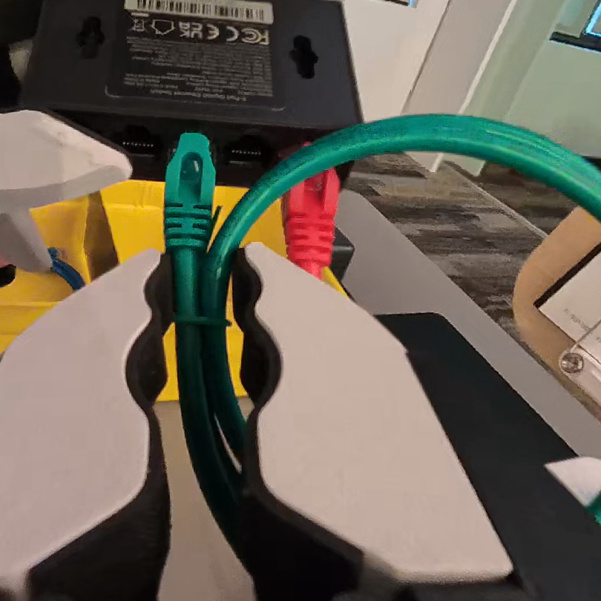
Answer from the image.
So how far away from us is the spot at (380, 274) in this picture?
Options: 9.1 inches | 27.0 inches | 15.7 inches | 46.4 inches
27.0 inches
Taking depth into account, what's the distance between the spot at (577, 103) and the spot at (231, 396)?
Options: 189.2 inches | 103.6 inches
189.2 inches
The spot at (185, 173) vs the spot at (577, 103): is the first one farther from the camera?
Options: Yes | No
No
Please report the distance between the lens and the spot at (231, 396).
Options: 5.1 inches | 3.1 inches | 1.9 inches
5.1 inches
Checking: how far is the spot at (185, 173) from the spot at (380, 274)?
Options: 22.1 inches | 11.5 inches
22.1 inches
